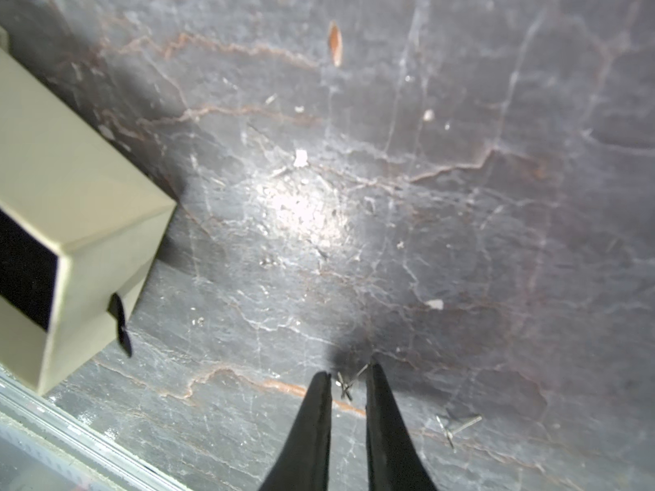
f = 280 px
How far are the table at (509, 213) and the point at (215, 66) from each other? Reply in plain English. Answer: roughly 0.08 meters
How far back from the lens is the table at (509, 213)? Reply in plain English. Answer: Roughly 0.06 meters.
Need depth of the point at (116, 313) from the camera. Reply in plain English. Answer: It's about 0.09 meters away.
